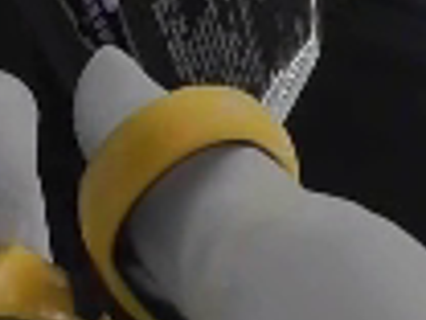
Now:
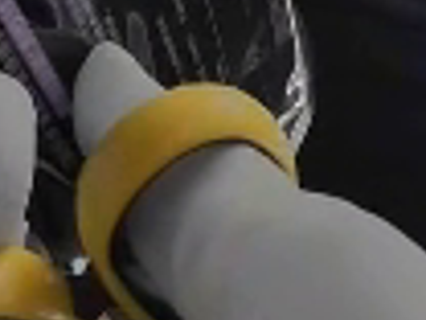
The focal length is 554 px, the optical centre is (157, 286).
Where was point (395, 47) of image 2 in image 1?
[412, 34]
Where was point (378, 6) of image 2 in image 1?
out of view
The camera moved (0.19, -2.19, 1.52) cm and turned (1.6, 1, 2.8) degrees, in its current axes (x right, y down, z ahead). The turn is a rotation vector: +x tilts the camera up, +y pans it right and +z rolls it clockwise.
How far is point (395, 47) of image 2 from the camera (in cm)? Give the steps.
Match in image 1: (412, 34)
Lens distortion: too large to triangulate
Estimated depth ≈ 110.8 cm
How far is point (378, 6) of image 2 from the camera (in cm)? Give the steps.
Match in image 1: out of view, so can't triangulate
Estimated depth ≈ 113.6 cm
